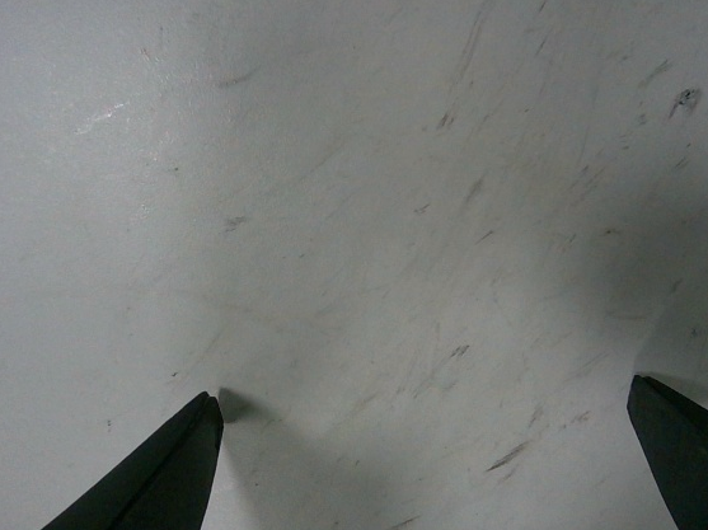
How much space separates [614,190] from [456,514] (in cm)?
7.3

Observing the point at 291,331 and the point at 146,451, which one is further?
the point at 291,331

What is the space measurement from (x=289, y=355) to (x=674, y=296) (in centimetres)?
7.4

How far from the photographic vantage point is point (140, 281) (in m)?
0.098

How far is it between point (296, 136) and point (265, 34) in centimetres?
1.8

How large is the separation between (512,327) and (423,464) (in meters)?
0.034

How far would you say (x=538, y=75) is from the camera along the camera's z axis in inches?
3.46

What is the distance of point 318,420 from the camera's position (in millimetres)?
102

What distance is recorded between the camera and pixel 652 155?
3.52 inches

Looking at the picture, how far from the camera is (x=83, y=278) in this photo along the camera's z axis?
99 millimetres

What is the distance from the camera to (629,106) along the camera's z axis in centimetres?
8.8

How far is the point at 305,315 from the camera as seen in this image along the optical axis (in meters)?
0.098

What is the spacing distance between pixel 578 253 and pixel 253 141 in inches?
2.49

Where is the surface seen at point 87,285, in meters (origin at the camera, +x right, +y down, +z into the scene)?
(-0.052, 0.004, 0.099)

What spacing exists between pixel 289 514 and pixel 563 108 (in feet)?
0.319

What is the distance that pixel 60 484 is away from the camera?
0.355 ft

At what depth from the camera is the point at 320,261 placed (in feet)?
0.313

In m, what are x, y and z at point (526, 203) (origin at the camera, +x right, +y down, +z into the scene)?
(0.032, -0.011, 0.092)

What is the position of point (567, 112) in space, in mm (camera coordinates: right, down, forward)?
(37, -27, 89)

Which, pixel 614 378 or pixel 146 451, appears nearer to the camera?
pixel 146 451
